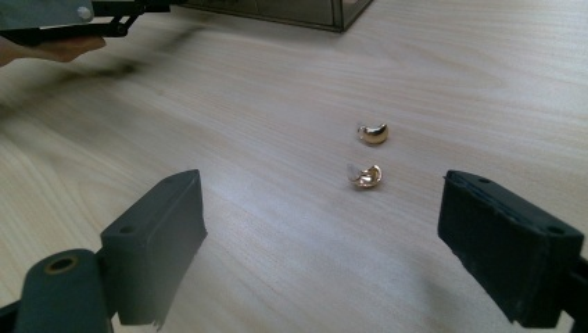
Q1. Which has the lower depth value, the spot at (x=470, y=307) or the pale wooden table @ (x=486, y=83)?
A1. The spot at (x=470, y=307) is closest.

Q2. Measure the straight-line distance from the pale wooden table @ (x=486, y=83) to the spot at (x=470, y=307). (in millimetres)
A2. Looks like 121 millimetres.

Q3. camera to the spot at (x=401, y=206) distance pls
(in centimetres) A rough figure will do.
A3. 13 centimetres, roughly.

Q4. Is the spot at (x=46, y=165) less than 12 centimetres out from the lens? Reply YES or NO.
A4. NO

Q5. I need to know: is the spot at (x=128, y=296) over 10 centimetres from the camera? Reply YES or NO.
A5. NO

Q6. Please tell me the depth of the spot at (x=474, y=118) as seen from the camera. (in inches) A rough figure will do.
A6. 6 inches, roughly.

